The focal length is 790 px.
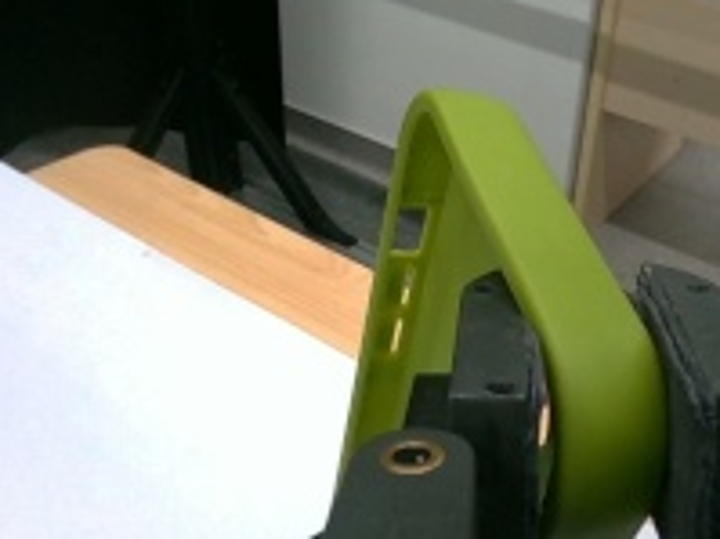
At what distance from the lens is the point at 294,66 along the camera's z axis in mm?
1955

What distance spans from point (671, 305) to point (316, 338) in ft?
1.513

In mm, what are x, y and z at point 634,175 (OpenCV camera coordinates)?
(640, -222, 1760)

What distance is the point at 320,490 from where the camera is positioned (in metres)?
0.412

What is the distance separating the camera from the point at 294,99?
6.621ft

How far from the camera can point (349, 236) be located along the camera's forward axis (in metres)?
1.697

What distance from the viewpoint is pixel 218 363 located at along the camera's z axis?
494 millimetres

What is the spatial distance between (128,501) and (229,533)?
0.056 meters

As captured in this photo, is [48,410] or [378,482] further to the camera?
[48,410]

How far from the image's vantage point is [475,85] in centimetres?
159.5

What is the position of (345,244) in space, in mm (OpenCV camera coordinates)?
(-23, -52, 1672)

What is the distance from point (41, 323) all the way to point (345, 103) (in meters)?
1.446

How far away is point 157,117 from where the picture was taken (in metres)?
1.663

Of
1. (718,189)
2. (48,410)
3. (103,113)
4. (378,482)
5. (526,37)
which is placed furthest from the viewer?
(718,189)

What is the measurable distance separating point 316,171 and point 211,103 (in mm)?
346

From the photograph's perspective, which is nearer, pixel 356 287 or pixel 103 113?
pixel 356 287

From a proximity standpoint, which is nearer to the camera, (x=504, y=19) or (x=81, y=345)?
(x=81, y=345)

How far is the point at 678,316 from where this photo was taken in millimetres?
84

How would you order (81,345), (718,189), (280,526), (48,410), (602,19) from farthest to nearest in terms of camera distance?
(718,189)
(602,19)
(81,345)
(48,410)
(280,526)

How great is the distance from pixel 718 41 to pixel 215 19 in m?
0.948

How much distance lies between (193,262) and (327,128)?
1.421 m

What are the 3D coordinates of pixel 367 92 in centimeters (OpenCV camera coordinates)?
(2.4, -40.4, 183.2)

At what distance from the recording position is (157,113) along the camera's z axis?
166.3 centimetres
